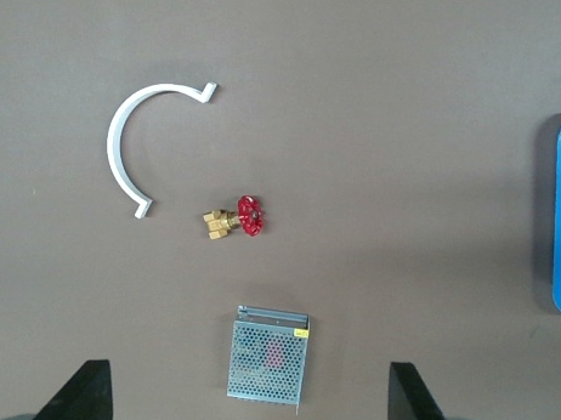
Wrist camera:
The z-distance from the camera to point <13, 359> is 27.0 inches.
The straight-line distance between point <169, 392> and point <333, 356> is 9.6 inches.
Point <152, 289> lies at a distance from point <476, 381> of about 18.5 inches.
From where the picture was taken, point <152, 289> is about 25.8 inches away.
